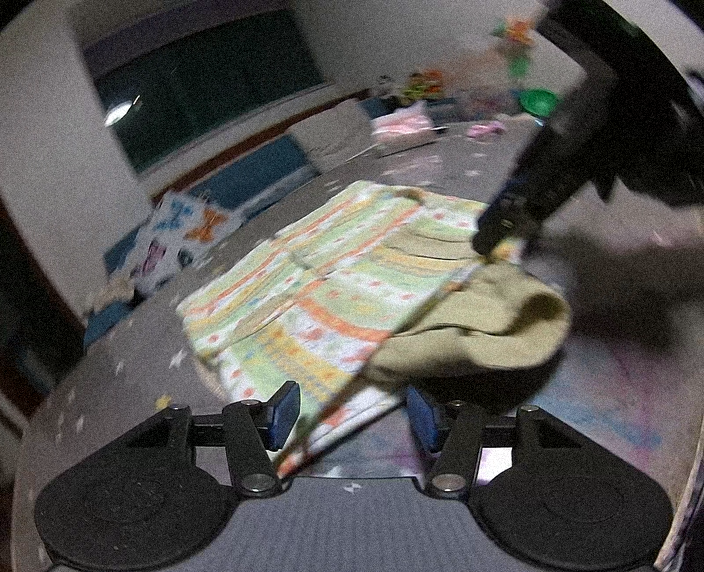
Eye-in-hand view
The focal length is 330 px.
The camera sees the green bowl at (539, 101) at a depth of 146 centimetres.
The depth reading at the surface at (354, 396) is 19 centimetres.
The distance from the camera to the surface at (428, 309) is 21 centimetres.
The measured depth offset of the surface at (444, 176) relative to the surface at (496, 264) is 21 centimetres.
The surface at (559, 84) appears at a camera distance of 134 centimetres.
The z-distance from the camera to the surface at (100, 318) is 103 centimetres.
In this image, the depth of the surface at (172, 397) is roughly 27 centimetres.
